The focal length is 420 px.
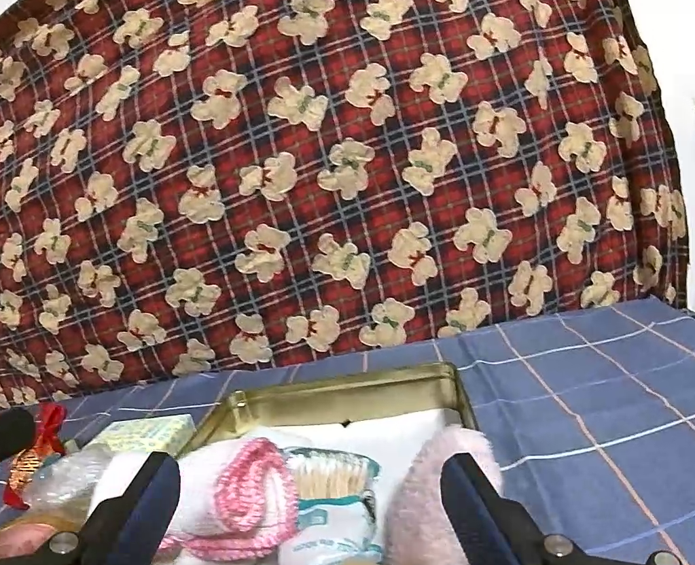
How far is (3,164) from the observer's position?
0.496 meters

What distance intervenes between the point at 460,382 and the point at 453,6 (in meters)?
0.488

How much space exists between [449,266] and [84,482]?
0.469 meters

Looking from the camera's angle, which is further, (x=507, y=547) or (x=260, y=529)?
(x=260, y=529)

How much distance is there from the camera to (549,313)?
537mm

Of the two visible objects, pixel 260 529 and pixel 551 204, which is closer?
pixel 260 529

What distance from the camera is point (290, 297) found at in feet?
1.781

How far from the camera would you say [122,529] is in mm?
65

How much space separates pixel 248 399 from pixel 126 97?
17.39 inches

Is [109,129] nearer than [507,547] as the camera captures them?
No

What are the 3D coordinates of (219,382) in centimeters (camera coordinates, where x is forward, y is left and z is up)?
(52.2, 16.8, -13.0)

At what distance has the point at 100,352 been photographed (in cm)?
55.0

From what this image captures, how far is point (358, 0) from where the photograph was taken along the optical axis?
1.517ft

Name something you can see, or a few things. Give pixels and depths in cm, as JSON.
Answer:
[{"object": "white towel", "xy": [200, 498], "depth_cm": 16.4}, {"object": "gold tin box", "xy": [345, 390], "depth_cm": 34.5}, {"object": "cotton swab pack", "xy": [338, 477], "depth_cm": 22.1}]

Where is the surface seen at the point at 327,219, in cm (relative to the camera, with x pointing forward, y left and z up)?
(52.1, 2.4, 7.9)

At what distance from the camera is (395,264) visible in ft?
1.765

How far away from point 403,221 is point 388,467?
330mm

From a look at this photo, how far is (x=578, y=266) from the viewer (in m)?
0.520
